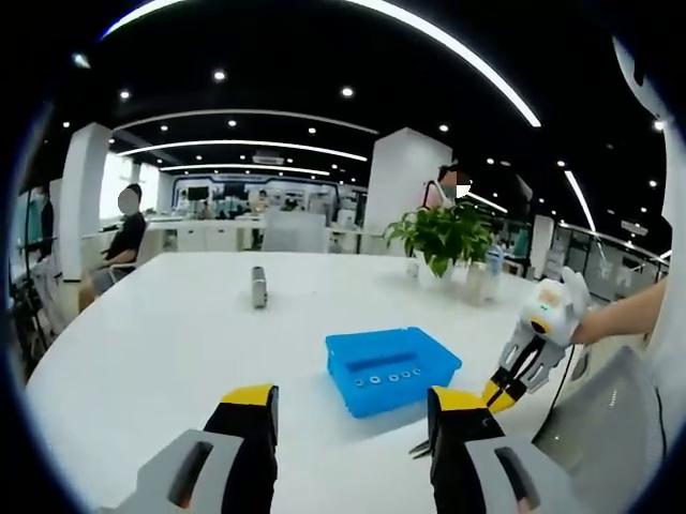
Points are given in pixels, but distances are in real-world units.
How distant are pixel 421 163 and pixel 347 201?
2404 mm

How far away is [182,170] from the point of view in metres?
4.062

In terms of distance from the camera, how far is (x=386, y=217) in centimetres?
337.6

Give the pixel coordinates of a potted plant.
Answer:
(440, 239)

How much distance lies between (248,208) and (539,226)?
7.160 m

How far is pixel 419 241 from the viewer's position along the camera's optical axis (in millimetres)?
765

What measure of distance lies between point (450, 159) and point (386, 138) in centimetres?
115.3

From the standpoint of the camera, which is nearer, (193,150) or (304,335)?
(304,335)

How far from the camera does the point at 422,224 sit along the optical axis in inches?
29.66

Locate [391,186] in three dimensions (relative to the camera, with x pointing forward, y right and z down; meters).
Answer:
(3.257, 0.551, -1.420)

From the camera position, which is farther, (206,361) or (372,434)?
(206,361)

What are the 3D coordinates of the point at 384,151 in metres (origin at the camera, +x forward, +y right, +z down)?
(3.404, 0.482, -2.176)

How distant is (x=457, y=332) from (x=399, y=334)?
0.689 ft

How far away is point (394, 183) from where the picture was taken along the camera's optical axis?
3184mm

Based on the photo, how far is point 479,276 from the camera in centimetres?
65.4

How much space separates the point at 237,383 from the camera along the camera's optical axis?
0.834 ft

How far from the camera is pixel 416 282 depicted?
87.5cm
